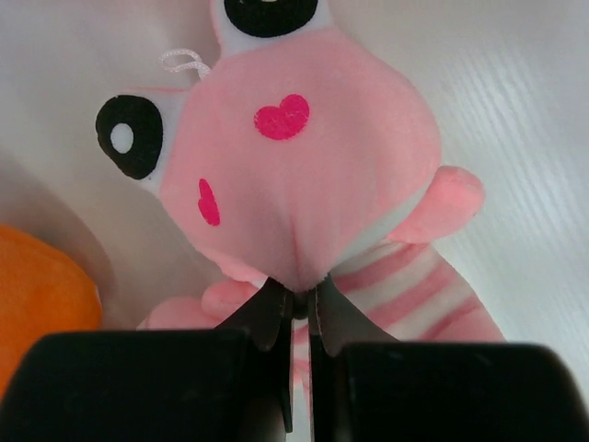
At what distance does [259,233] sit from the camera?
0.354 feet

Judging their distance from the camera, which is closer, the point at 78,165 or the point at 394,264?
the point at 394,264

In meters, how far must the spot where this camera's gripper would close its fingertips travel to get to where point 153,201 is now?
0.108

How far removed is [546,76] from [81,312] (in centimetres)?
26.6

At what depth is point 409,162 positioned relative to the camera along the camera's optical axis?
0.351ft

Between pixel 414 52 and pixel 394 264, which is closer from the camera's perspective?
pixel 394 264

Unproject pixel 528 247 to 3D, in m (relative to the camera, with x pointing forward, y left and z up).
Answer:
(0.205, -0.132, -0.015)

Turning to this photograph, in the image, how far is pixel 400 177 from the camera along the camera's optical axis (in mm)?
106

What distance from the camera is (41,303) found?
0.168 meters

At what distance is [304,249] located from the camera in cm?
10.5

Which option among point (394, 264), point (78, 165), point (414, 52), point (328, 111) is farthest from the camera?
point (78, 165)

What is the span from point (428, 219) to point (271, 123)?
74 mm

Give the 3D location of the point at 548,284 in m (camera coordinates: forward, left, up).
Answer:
(0.211, -0.148, -0.038)

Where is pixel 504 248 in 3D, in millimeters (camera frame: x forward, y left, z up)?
(206, -119, -15)

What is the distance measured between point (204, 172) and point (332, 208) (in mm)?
40

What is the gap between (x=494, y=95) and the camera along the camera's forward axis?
0.181 meters

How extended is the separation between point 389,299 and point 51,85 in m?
0.204

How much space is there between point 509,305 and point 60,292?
0.250 m

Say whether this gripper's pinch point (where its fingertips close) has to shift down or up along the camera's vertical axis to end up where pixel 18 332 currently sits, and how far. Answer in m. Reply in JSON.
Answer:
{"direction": "down", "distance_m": 0.030}

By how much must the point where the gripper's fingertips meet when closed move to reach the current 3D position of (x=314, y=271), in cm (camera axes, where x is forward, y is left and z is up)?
(-4.1, -0.4, 0.4)

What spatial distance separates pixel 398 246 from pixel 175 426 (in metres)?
0.128

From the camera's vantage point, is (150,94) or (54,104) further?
(54,104)

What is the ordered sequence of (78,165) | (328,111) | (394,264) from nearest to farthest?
1. (328,111)
2. (394,264)
3. (78,165)

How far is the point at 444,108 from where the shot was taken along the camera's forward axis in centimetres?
18.4

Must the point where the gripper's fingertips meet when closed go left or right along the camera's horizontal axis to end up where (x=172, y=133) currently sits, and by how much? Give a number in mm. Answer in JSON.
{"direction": "left", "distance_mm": 41}

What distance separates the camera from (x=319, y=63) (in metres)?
0.102

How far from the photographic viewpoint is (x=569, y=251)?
205mm
